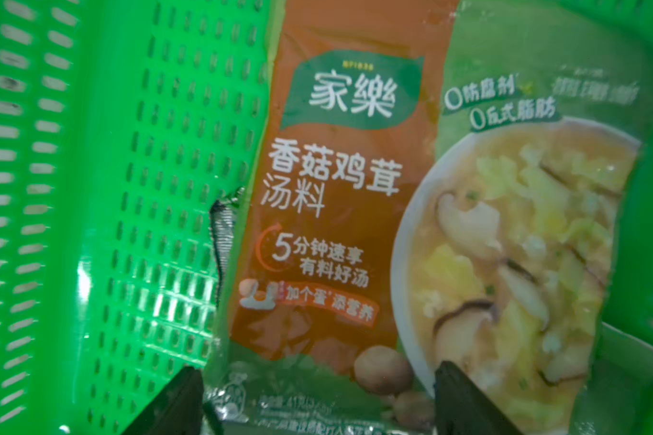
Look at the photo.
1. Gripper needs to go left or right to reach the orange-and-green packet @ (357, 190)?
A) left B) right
B
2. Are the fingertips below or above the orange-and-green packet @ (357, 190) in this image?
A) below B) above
A
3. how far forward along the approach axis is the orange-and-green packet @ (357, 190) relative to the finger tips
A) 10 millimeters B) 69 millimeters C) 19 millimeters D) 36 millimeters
D
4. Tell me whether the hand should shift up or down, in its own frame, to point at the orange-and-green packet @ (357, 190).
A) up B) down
A
